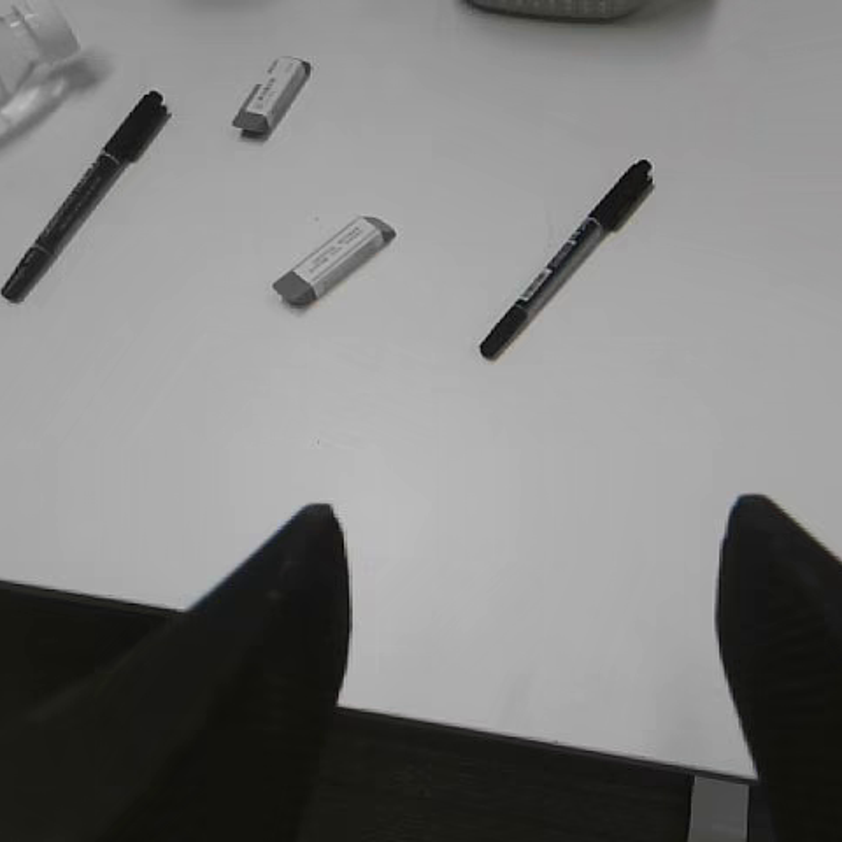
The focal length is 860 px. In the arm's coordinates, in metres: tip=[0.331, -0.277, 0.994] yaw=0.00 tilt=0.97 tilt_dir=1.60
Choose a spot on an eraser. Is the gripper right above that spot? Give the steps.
Eraser: at (272, 95)
Where the gripper would land: (556, 775)
Gap right in the image ≈ -0.145 m
Gap up in the image ≈ 0.335 m
Image right, in the arm's axes = (cos(yaw), sin(yaw)) = (cos(0.00), sin(0.00)) = (1.000, 0.000)
Image up, in the arm's axes = (-sin(yaw), cos(yaw)) = (0.000, 1.000)
Move = gap right × image right + gap up × image up = -0.145 × (1.000, 0.000) + 0.335 × (0.000, 1.000) = (-0.145, 0.335) m
New position = tip + move = (0.331, -0.277) + (-0.145, 0.335) = (0.186, 0.058) m
Length of the move = √((-0.145)² + 0.335²) = 0.365 m
Lined up (within 0.02 m)? 0.365 ≥ 0.02, so no
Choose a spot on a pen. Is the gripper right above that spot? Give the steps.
Pen: at (607, 214)
Where the gripper would land: (556, 775)
Gap right in the image ≈ 0.030 m
Gap up in the image ≈ 0.251 m
Image right, in the arm's axes = (cos(yaw), sin(yaw)) = (cos(0.00), sin(0.00)) = (1.000, 0.000)
Image up, in the arm's axes = (-sin(yaw), cos(yaw)) = (0.000, 1.000)
Move = gap right × image right + gap up × image up = 0.030 × (1.000, 0.000) + 0.251 × (0.000, 1.000) = (0.030, 0.251) m
New position = tip + move = (0.331, -0.277) + (0.030, 0.251) = (0.361, -0.026) m
Length of the move = √(0.030² + 0.251²) = 0.253 m
Lined up (within 0.02 m)? 0.253 ≥ 0.02, so no
